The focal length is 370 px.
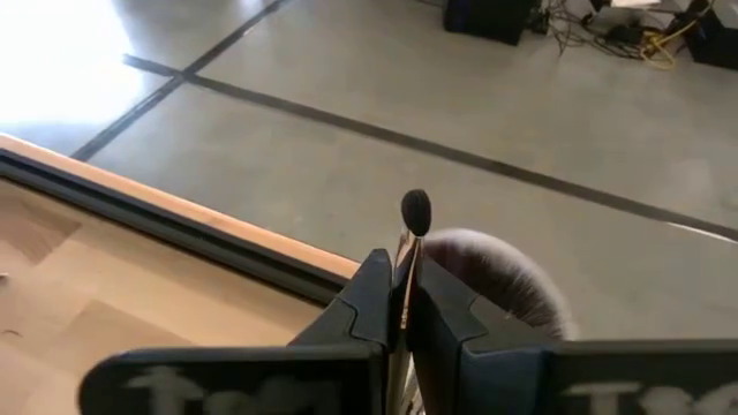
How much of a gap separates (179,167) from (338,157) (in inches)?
24.52

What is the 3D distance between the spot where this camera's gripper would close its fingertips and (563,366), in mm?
73

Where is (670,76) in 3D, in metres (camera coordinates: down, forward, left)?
(-0.706, 2.067, -1.693)

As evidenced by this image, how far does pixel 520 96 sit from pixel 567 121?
256 millimetres

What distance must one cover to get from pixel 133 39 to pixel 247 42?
60.3cm

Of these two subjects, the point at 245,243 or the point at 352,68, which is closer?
the point at 245,243

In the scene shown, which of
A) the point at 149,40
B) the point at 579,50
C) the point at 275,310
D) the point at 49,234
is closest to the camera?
the point at 275,310

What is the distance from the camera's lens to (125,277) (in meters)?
0.262

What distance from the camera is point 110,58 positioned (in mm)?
1876

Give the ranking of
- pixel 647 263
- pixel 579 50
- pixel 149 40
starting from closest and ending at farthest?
pixel 647 263
pixel 149 40
pixel 579 50

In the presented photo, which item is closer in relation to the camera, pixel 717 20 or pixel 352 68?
pixel 352 68

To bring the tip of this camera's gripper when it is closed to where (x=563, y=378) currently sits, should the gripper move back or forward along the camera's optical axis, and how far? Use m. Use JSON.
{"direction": "back", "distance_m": 0.073}

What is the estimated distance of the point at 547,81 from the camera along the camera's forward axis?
1963 mm

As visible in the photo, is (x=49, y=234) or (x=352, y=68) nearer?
(x=49, y=234)

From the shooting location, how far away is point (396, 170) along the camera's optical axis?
4.965ft

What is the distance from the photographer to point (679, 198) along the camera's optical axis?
1504 millimetres

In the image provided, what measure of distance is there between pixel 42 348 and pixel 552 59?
2416mm

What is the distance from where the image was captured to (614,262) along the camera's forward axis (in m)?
1.307

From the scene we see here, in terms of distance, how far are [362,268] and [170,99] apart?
1.913 m

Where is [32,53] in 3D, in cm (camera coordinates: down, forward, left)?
(-75.2, 186.7, 167.9)

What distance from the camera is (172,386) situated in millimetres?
34

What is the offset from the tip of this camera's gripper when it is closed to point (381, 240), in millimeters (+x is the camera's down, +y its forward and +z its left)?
(110, 1204, -39)

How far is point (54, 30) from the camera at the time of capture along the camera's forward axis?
6.571 ft

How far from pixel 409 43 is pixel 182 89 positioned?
1.222 m

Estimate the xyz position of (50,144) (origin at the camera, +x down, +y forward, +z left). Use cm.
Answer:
(-23.7, 149.7, 127.9)

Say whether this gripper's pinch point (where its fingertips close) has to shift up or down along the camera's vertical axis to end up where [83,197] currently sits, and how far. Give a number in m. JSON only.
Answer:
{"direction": "up", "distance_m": 0.023}

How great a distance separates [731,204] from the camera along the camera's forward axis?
4.904 ft
